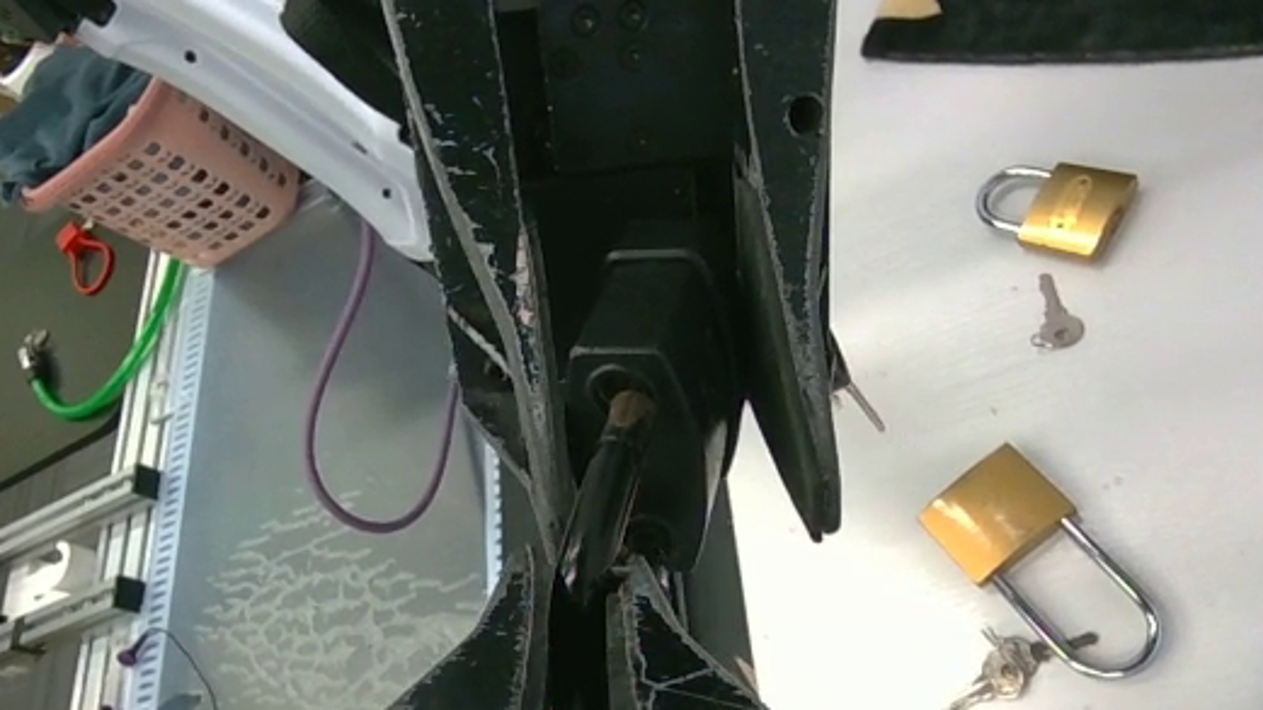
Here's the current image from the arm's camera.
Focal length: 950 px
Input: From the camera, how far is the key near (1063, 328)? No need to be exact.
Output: approx. 470 mm
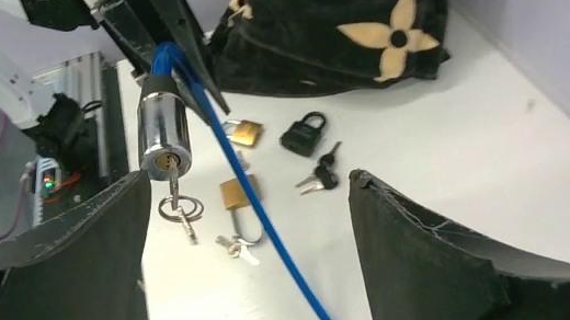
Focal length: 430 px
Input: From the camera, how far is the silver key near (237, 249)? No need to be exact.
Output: approx. 621 mm
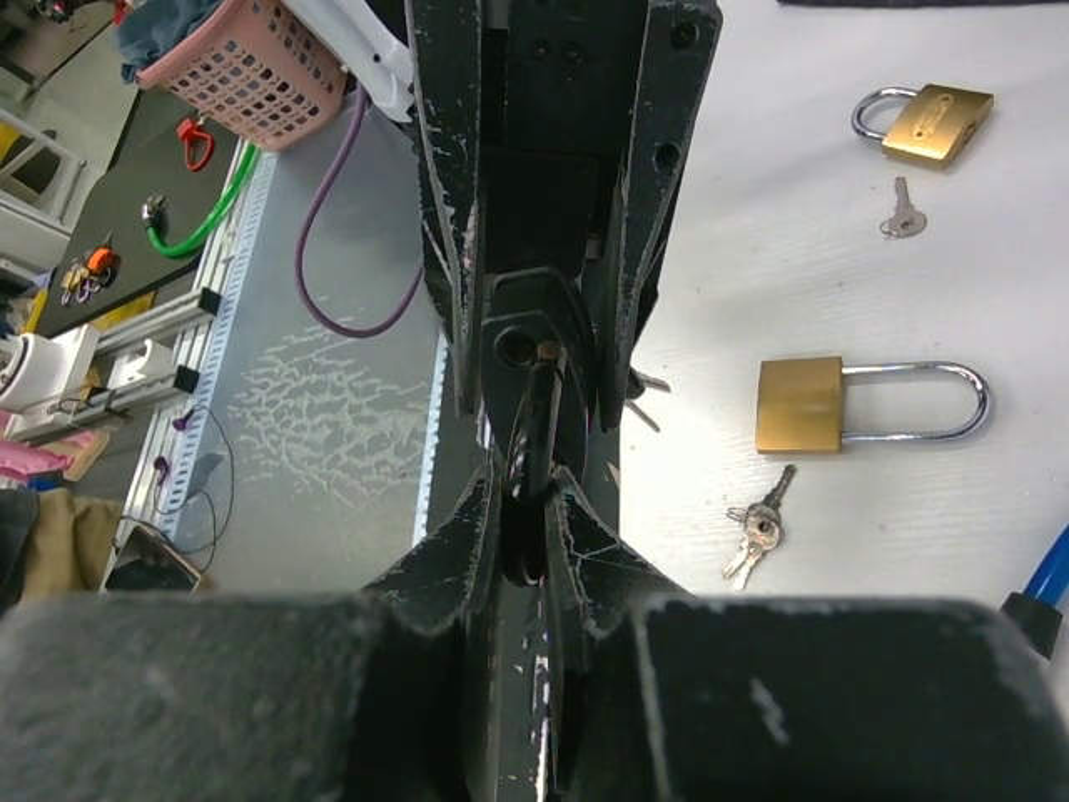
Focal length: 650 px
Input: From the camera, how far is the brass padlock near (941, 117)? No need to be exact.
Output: approx. 384 mm
